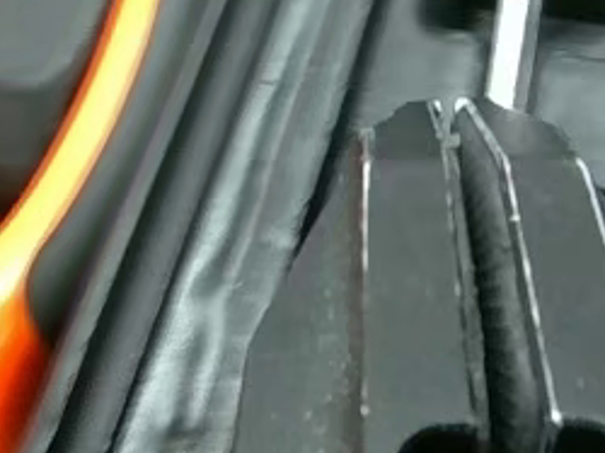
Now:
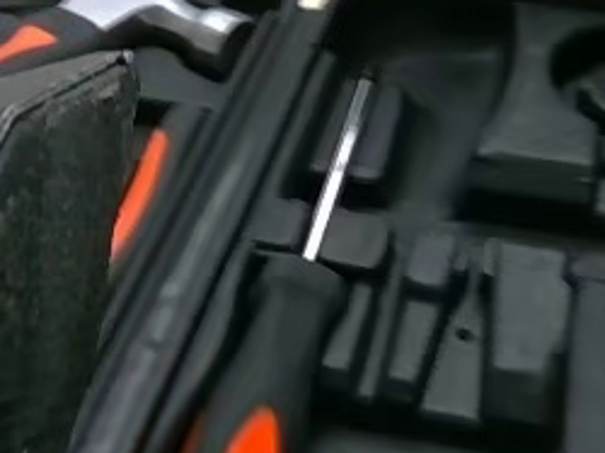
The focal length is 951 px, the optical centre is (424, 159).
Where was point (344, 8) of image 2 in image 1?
out of view
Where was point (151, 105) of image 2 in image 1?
out of view
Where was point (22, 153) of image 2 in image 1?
on the gripper
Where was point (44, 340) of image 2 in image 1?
on the gripper
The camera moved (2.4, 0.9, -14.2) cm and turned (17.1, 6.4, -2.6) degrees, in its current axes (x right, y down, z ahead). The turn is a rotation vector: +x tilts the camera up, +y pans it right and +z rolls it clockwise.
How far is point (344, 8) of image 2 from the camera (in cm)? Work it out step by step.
In image 1: out of view, so can't triangulate
Depth ≈ 32.2 cm
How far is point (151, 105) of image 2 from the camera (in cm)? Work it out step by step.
In image 1: out of view, so can't triangulate
Depth ≈ 29.6 cm
